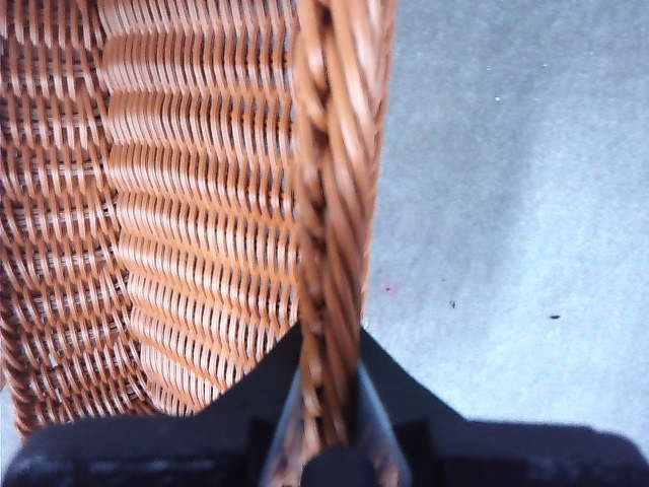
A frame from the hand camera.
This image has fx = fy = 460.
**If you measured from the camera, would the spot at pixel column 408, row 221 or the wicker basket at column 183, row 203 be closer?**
The wicker basket at column 183, row 203

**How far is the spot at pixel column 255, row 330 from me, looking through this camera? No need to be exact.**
19 cm

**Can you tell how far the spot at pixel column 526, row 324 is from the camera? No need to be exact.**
26 cm

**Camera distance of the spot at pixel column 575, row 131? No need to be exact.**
24 cm

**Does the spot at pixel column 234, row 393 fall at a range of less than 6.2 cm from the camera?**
No

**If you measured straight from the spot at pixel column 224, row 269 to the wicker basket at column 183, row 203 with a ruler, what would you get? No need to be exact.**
4 cm

